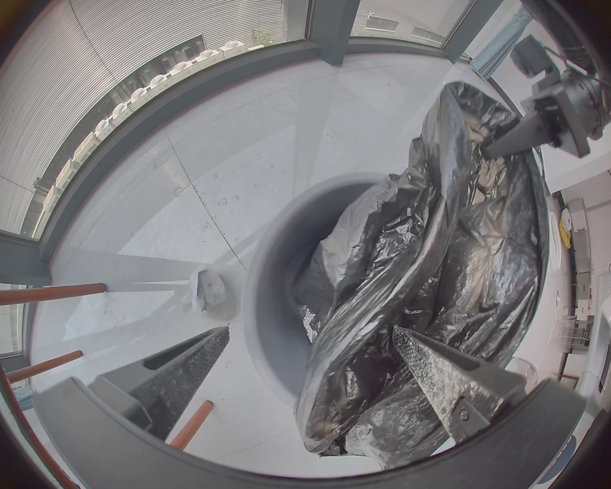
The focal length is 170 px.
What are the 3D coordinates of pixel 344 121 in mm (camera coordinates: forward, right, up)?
(429, 112, 355)

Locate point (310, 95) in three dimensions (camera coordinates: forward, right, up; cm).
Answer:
(43.4, 1.4, 46.2)

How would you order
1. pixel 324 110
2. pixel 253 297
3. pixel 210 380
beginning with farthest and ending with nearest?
pixel 324 110 → pixel 210 380 → pixel 253 297

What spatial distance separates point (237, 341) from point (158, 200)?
1.261ft

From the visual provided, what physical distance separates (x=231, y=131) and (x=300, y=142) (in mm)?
190

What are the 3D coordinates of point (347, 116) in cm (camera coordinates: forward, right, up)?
(43.4, 12.4, 38.1)

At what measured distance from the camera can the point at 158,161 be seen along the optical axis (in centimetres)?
35.4

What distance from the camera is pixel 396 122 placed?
0.46m

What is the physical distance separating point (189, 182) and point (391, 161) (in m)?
0.53

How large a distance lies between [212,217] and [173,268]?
0.14 metres

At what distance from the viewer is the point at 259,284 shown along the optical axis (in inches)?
4.40

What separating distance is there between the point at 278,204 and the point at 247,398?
1.477 feet

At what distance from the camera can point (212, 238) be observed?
1.138 ft

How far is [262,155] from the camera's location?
0.39 meters

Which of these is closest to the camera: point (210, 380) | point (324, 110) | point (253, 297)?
point (253, 297)

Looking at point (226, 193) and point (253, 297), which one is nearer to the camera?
point (253, 297)

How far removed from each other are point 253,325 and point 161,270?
361mm

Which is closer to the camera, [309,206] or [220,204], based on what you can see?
[309,206]

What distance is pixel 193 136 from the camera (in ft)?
1.23

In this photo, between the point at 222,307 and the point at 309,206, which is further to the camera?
the point at 222,307

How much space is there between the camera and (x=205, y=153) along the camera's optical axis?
372 mm

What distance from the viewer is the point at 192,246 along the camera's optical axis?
13.35 inches

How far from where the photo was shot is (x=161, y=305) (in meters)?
0.31
